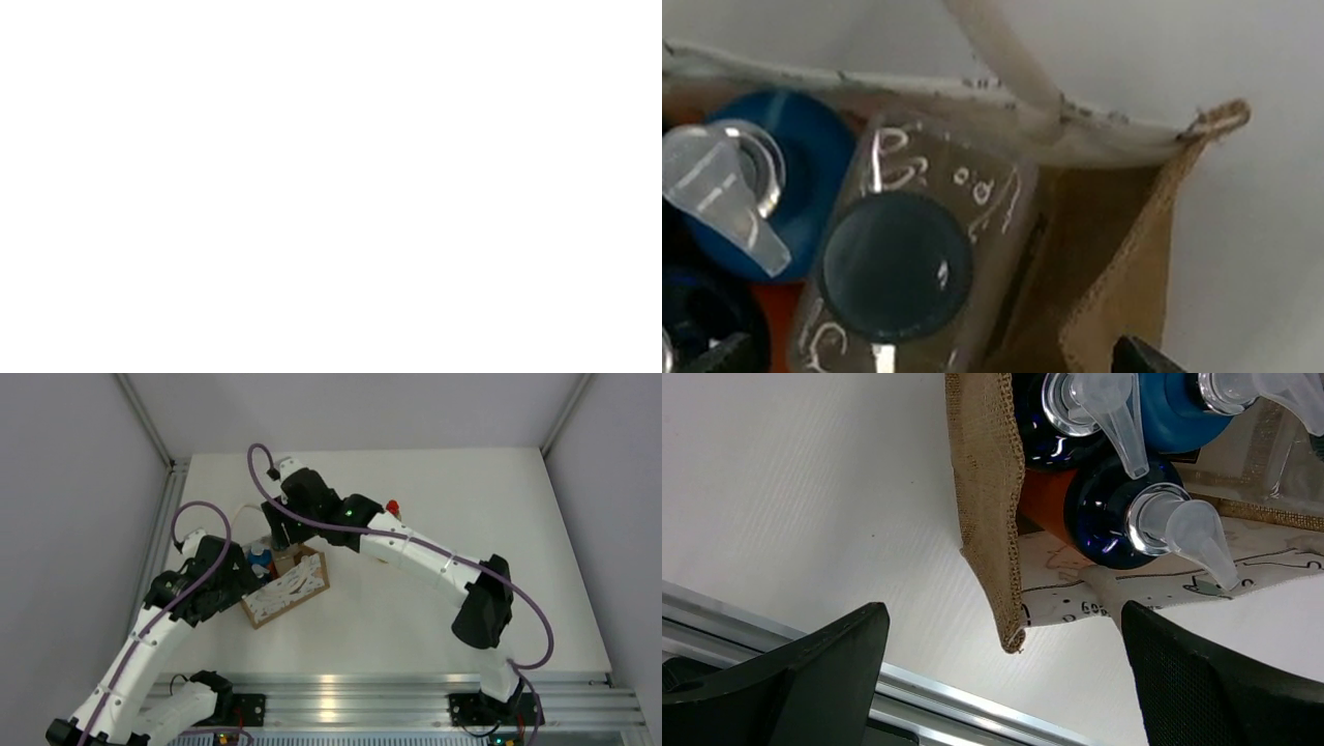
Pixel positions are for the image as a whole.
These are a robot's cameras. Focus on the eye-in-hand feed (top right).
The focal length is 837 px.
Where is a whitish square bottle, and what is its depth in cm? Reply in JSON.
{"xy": [905, 272], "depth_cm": 18.4}
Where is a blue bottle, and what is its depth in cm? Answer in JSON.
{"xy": [782, 152], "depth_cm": 22.2}
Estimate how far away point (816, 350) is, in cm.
20.7
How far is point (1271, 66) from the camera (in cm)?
34.9
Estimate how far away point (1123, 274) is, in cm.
22.2
